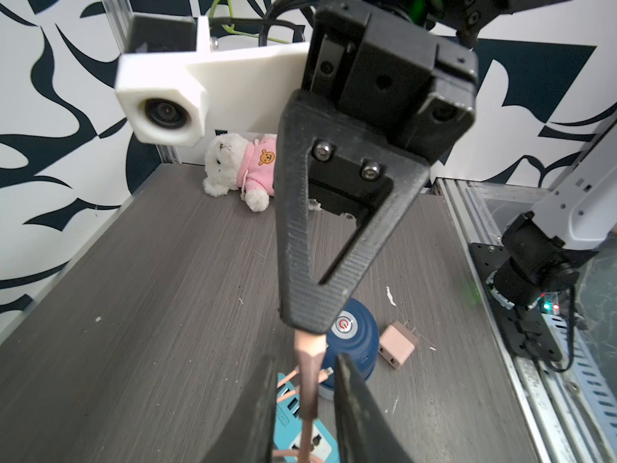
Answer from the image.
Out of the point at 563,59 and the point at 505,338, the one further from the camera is the point at 563,59.
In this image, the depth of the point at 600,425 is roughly 13.4 inches.
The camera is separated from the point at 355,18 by 3.4 inches.
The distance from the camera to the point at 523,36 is 18.6 inches.
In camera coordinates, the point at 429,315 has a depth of 16.8 inches.
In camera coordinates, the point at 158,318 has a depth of 15.5 inches.
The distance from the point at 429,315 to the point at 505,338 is 4.2 inches.
